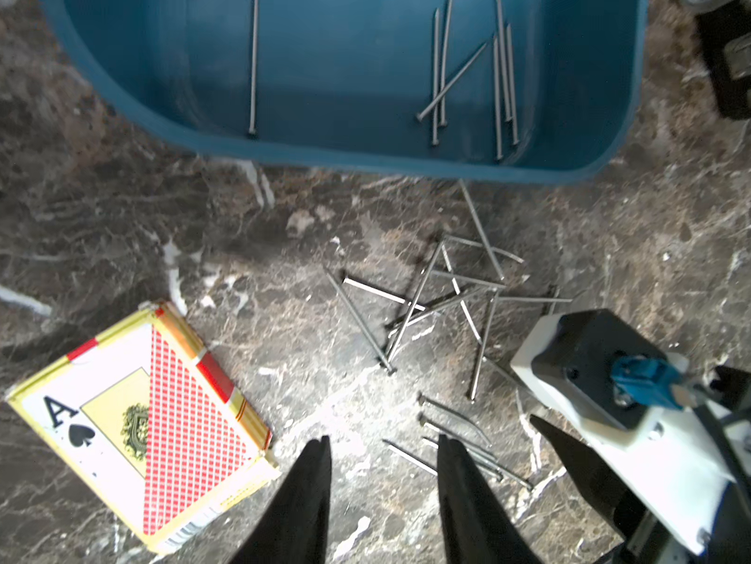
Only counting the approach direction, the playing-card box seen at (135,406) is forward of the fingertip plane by 4.4 cm.
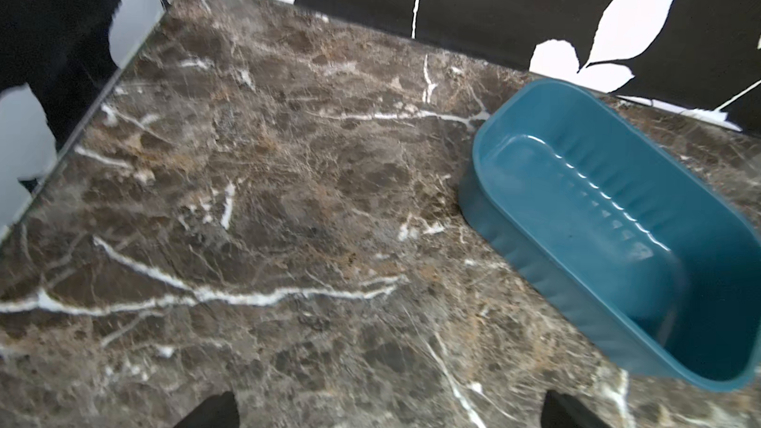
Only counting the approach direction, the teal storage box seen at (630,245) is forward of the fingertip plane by 21.4 cm.
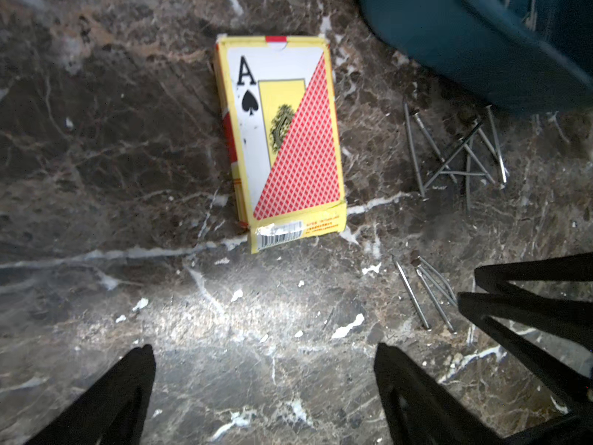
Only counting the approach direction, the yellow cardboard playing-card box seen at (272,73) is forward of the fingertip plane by 8.9 cm.
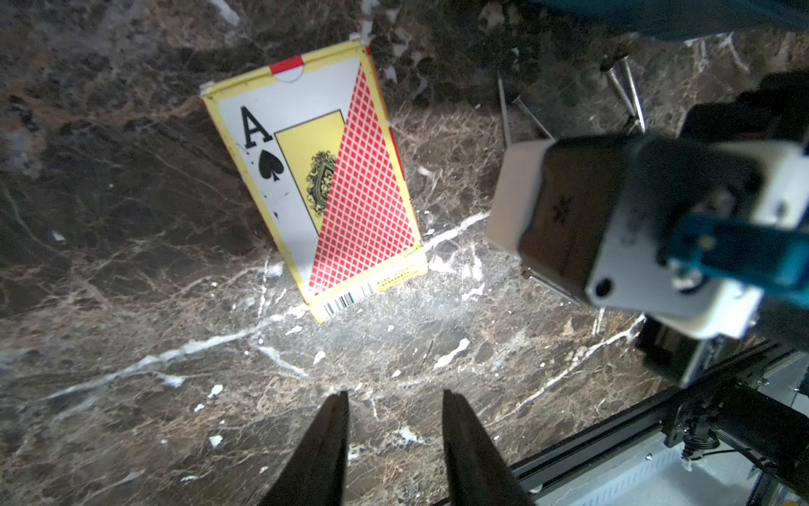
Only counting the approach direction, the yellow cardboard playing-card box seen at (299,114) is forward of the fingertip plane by 6.2 cm.
